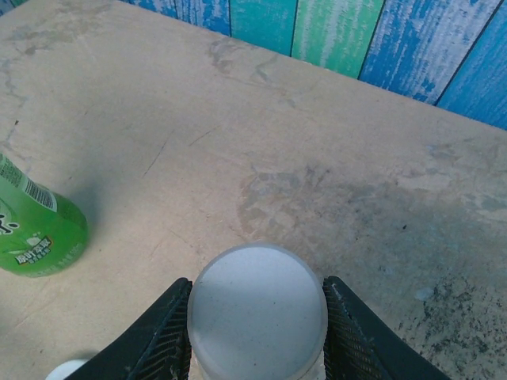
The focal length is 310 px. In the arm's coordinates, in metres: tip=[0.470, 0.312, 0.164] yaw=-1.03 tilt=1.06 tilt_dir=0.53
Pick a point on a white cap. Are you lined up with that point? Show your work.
White cap: pixel (257, 310)
Where the gripper would land if lowered vertically: (258, 293)
Error right in the picture: about 0.000 m
Error up in the picture: about -0.007 m
Picture right, in the arm's axes = (cos(yaw), sin(yaw)) = (cos(-1.03), sin(-1.03)) = (0.515, -0.857)
Picture up, in the arm's axes = (-sin(yaw), cos(yaw)) = (0.857, 0.515)
Move = error right * picture right + error up * picture up = 0.000 * (0.515, -0.857) + (-0.007) * (0.857, 0.515) = (-0.006, -0.004) m
Goal = tip + move = (0.470, 0.312) + (-0.006, -0.004) = (0.464, 0.308) m
Length of the move = sqrt((-0.006)^2 + (-0.004)^2) = 0.007 m
Lined up (within 0.02 m)? 0.007 < 0.02, so yes
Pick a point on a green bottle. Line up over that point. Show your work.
Green bottle: pixel (43, 227)
Where the gripper would land if lowered vertically: (258, 293)
Error right in the picture: about -0.152 m
Error up in the picture: about 0.070 m
Picture right, in the arm's axes = (cos(yaw), sin(yaw)) = (cos(-1.03), sin(-1.03)) = (0.515, -0.857)
Picture up, in the arm's axes = (-sin(yaw), cos(yaw)) = (0.857, 0.515)
Move = error right * picture right + error up * picture up = -0.152 * (0.515, -0.857) + 0.070 * (0.857, 0.515) = (-0.018, 0.166) m
Goal = tip + move = (0.470, 0.312) + (-0.018, 0.166) = (0.452, 0.478) m
Length of the move = sqrt((-0.018)^2 + 0.166^2) = 0.167 m
Lined up to begin with (within 0.02 m)? 0.167 >= 0.02, so no
